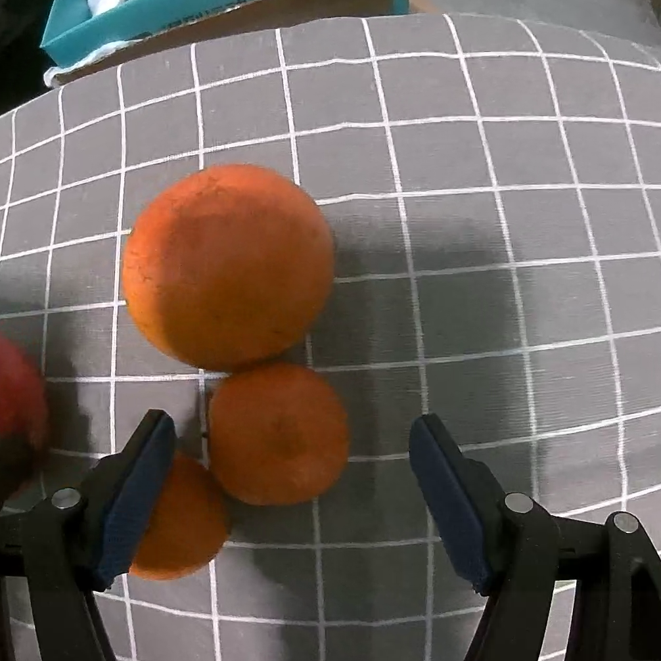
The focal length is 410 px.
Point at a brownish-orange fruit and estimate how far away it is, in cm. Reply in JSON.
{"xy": [230, 255], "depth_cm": 10.1}
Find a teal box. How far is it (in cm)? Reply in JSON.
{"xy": [66, 41], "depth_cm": 26.3}
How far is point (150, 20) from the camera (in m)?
0.270
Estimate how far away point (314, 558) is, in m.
0.127
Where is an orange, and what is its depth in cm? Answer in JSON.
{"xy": [186, 531], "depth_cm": 10.6}
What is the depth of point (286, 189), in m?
0.109
